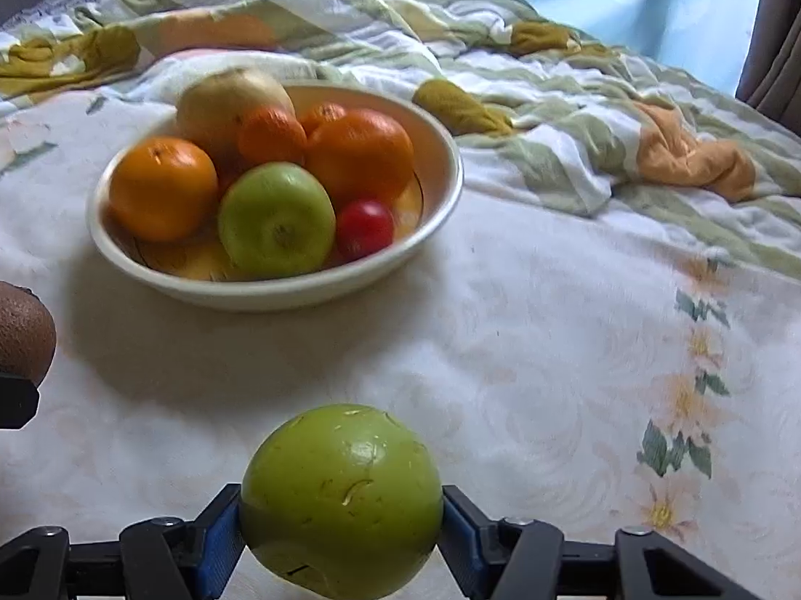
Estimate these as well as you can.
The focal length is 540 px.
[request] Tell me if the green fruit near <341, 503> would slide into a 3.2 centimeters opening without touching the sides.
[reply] no
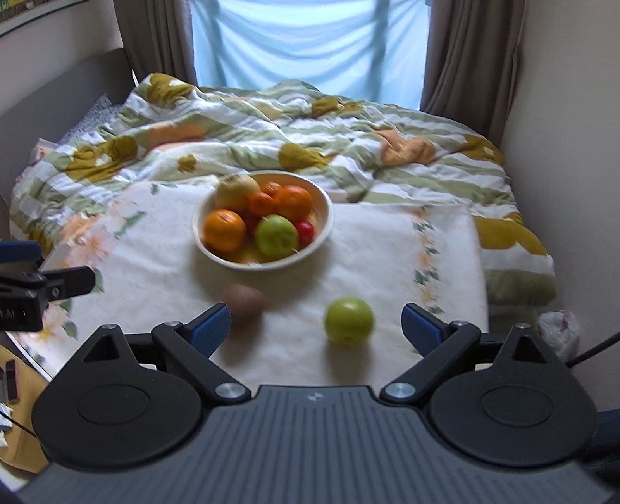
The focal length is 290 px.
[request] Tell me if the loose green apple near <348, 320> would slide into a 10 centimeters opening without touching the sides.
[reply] yes
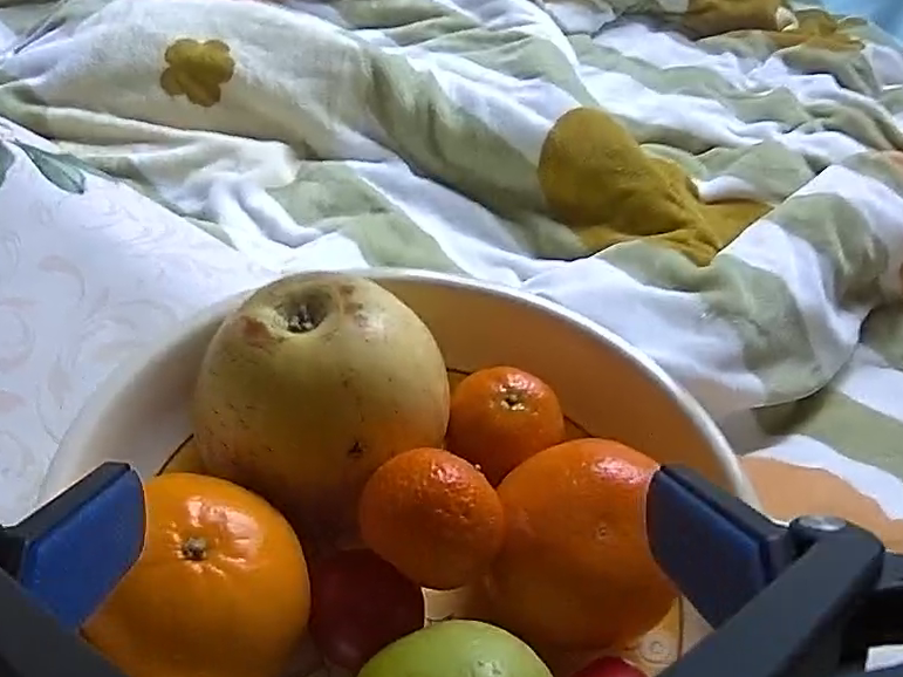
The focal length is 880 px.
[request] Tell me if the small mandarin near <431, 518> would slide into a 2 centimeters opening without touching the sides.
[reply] no
